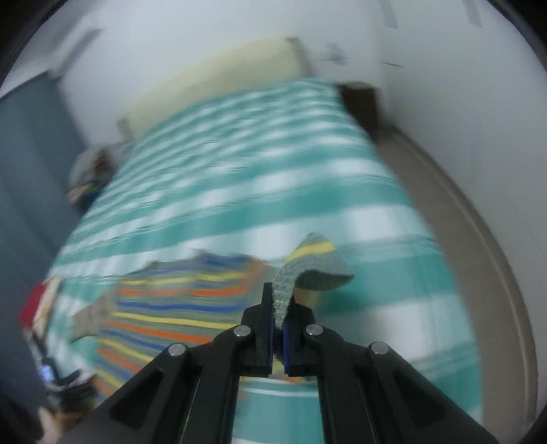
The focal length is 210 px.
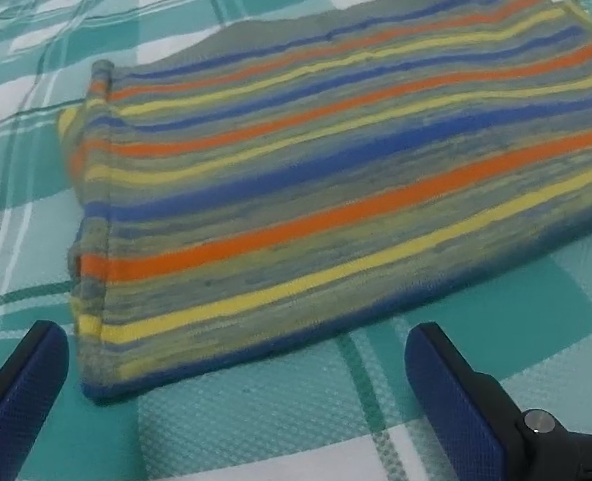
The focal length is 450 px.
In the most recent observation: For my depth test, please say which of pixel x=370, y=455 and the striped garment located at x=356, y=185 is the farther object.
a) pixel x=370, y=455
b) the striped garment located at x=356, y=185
b) the striped garment located at x=356, y=185
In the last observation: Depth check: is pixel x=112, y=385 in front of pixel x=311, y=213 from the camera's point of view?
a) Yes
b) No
a) Yes
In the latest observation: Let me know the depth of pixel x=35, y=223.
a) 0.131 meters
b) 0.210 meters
b) 0.210 meters
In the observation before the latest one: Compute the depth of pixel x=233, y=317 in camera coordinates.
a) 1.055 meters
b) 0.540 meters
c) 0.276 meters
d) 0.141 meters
c) 0.276 meters
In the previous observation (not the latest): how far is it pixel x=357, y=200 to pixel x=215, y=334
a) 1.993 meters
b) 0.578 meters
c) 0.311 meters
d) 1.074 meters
c) 0.311 meters
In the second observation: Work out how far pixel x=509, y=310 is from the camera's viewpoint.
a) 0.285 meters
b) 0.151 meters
b) 0.151 meters
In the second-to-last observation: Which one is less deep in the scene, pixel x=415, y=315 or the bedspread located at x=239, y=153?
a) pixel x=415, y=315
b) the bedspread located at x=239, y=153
a) pixel x=415, y=315
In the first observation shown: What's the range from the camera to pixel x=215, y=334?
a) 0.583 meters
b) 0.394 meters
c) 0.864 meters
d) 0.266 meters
d) 0.266 meters
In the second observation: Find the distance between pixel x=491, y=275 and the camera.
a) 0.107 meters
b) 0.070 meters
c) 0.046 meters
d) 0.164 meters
d) 0.164 meters
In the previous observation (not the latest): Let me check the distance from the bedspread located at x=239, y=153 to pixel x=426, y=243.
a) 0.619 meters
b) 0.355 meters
a) 0.619 meters
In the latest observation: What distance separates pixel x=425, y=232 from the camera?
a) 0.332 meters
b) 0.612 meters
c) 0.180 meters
c) 0.180 meters
